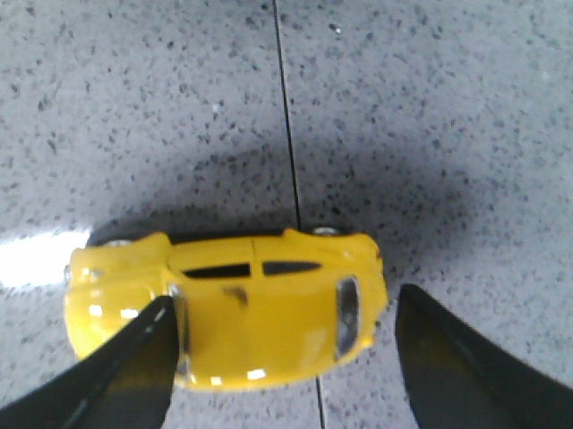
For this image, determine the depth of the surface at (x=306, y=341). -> 11.4 cm
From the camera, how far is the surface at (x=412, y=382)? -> 10.5 cm
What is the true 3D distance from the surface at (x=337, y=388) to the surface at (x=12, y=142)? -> 14.4 cm
